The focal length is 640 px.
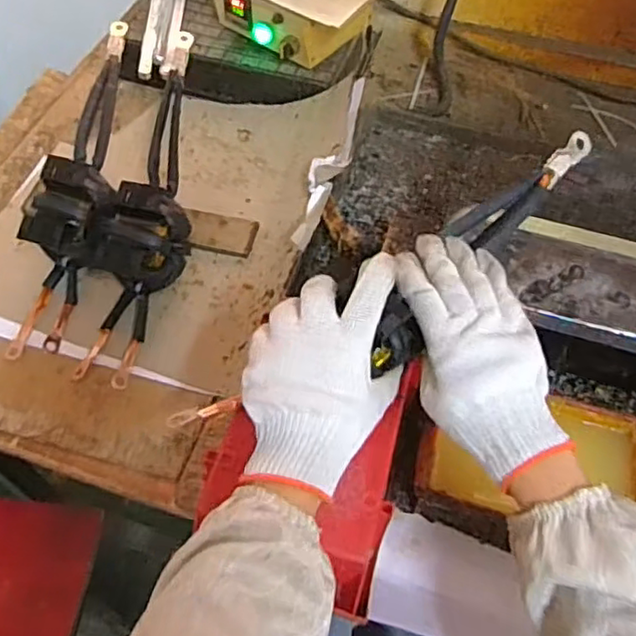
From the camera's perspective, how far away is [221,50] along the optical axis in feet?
2.91

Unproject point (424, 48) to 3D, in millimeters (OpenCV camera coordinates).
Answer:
(171, -433, 984)

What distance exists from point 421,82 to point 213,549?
785 mm

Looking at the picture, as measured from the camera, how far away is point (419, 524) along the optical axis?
0.61 meters

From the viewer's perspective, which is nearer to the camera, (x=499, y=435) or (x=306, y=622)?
(x=306, y=622)

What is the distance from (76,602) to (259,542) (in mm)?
369

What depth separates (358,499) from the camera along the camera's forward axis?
0.50m

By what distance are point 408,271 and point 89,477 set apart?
1.285 feet

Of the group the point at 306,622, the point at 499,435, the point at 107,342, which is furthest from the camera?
the point at 107,342

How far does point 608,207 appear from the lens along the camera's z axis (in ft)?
2.61

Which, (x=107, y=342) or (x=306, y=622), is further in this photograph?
(x=107, y=342)

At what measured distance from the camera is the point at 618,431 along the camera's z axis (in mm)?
600

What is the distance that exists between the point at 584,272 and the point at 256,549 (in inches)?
17.77

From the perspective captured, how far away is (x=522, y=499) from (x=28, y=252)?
0.64 m

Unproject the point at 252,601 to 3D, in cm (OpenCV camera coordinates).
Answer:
(-3.5, 15.2, 37.0)

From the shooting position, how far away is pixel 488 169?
2.774 ft

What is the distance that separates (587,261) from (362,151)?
333 millimetres

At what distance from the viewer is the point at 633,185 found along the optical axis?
0.81 meters

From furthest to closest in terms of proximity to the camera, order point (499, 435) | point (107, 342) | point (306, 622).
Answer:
1. point (107, 342)
2. point (499, 435)
3. point (306, 622)

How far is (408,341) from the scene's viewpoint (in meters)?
0.48

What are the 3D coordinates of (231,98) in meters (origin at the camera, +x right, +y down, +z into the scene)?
(-0.128, -0.328, 0.923)

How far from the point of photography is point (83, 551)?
670 mm
